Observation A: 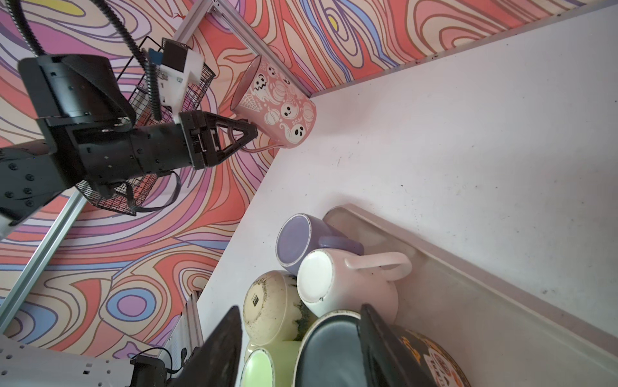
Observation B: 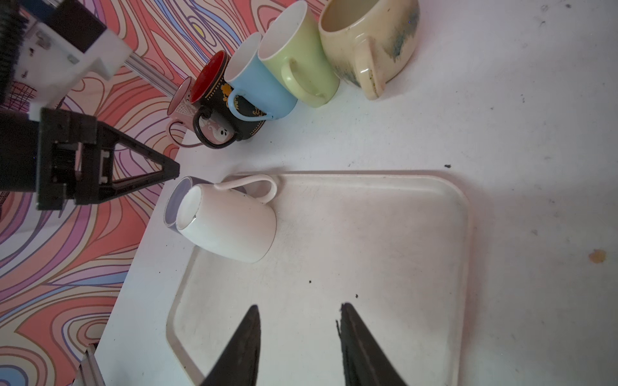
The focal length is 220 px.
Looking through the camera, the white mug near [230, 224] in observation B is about 24.5 centimetres away.
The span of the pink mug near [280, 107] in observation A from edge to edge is 8.2 centimetres.
